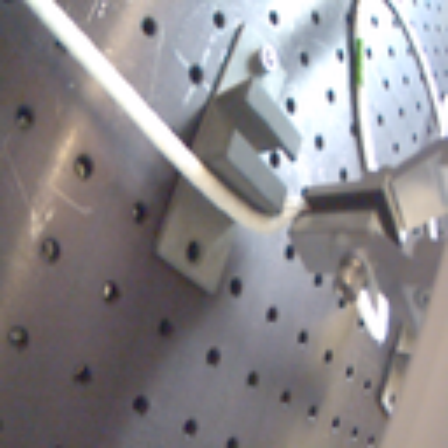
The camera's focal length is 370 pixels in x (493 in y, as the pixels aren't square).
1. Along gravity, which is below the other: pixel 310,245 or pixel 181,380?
It's pixel 181,380.
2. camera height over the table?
The camera is at 12.3 cm.
